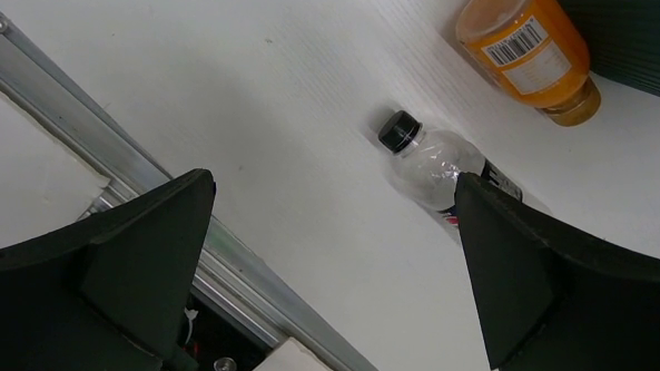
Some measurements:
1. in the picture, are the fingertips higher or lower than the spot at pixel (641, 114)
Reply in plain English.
In the picture, the fingertips appear lower than the spot at pixel (641, 114).
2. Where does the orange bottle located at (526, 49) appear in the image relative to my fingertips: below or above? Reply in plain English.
The orange bottle located at (526, 49) appears above the fingertips in the image.
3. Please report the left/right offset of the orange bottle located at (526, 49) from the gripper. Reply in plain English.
4.7 inches right, more or less.
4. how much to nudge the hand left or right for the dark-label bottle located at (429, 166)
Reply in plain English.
Around 2.6 inches right.
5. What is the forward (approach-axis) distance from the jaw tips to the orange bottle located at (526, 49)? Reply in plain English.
The orange bottle located at (526, 49): 5.3 inches.
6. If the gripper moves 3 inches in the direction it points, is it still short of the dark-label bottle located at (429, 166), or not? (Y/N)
Y
